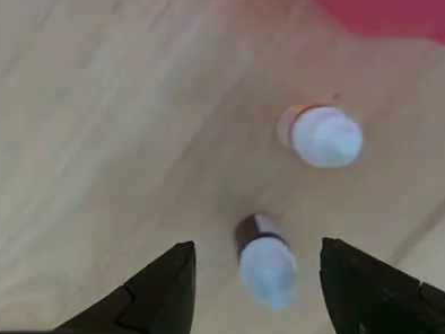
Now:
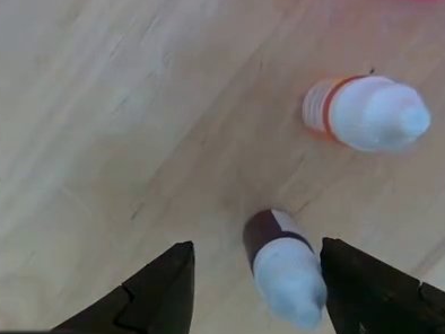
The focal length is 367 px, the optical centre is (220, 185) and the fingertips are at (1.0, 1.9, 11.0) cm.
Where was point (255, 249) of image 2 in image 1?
[240, 247]
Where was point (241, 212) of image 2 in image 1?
[231, 217]
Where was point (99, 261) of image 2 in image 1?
[111, 261]
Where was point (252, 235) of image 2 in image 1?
[239, 235]
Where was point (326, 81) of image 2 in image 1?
[295, 107]
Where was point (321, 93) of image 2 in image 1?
[288, 118]
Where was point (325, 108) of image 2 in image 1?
[289, 132]
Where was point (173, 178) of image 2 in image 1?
[172, 189]
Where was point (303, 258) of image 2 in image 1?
[282, 255]
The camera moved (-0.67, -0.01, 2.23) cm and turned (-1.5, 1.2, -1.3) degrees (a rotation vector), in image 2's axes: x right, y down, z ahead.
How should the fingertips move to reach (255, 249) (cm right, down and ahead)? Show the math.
Match in image 1: (240, 247)
Lens distortion: small
Without the rotation = (240, 247) rotated by (1.5, -1.2, 1.3) degrees = (231, 237)
Parallax in x = 231 - 255 = -24 px
Pixels from centre = 231 - 220 = 11 px
Depth = (focal length * move right - pixels from centre * move ahead) / parallax = (367 * (-0.67) - 11 * 2.23) / (-24) = (-245.89 - 24.53) / (-24) = -270.42 / (-24) = 11.3 cm
Right of the camera = (x - centre x) * depth / focal length = (255 - 220) * 11.3 / 367 = 1.1 cm
Down from the camera = (y - centre y) * depth / focal length = (249 - 185) * 11.3 / 367 = 2.0 cm
Offset = (right, down, depth) - fingertips = (1.1, 2.0, 11.3) - (1.0, 1.9, 11.0) = (0.1, 0.1, 0.3) cm
Between the fingers? yes
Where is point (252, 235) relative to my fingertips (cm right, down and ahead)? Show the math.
Match in image 1: (239, 235)
Lens distortion: small
Without the rotation = (239, 235) rotated by (1.5, -1.2, 1.3) degrees = (230, 226)
Parallax in x = 230 - 252 = -22 px
Pixels from centre = 230 - 220 = 10 px
Depth = (focal length * move right - pixels from centre * move ahead) / parallax = (367 * (-0.67) - 10 * 2.23) / (-22) = (-245.89 - 22.3) / (-22) = -268.19 / (-22) = 12.2 cm
Right of the camera = (x - centre x) * depth / focal length = (252 - 220) * 12.2 / 367 = 1.1 cm
Down from the camera = (y - centre y) * depth / focal length = (235 - 185) * 12.2 / 367 = 1.7 cm
Offset = (right, down, depth) - fingertips = (1.1, 1.7, 12.2) - (1.0, 1.9, 11.0) = (0.1, -0.2, 1.2) cm
Between the fingers? maybe
